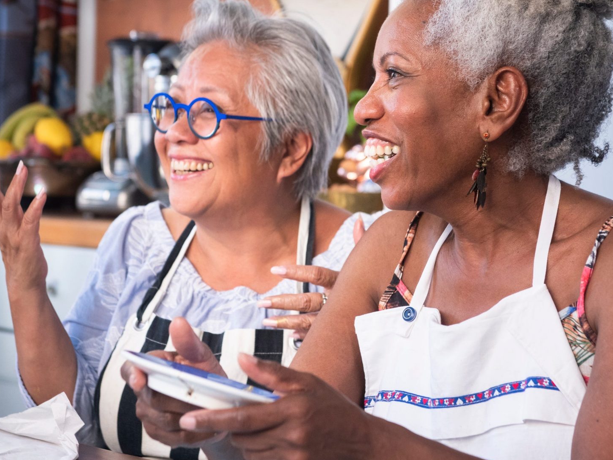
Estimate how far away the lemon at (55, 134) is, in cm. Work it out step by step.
Edge pixels: (38, 120), (70, 147)
Actual size ~ 12.9 cm
Size in pixels = sqrt((70 - 38)**2 + (147 - 120)**2) = 42 px
Focal length ~ 890 px
Depth = focal length * actual size / size in pixels = 890 * 12.9 / 42 = 273.4 cm
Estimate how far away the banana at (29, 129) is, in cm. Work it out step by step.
Edge pixels: (15, 148), (52, 112)
Actual size ~ 16.0 cm
Size in pixels = sqrt((52 - 15)**2 + (148 - 112)**2) = 52 px
Depth = focal length * actual size / size in pixels = 890 * 16.0 / 52 = 273.8 cm
